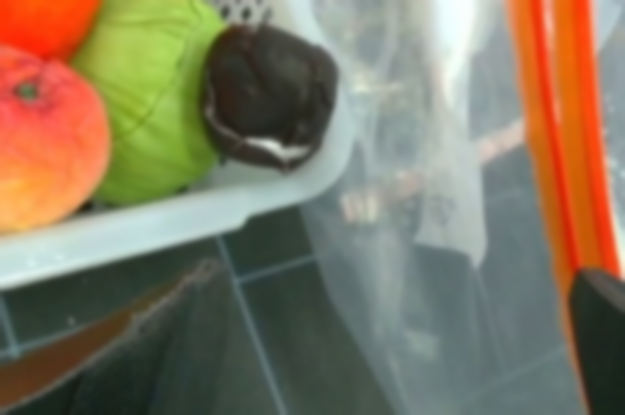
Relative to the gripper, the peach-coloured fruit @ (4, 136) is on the left.
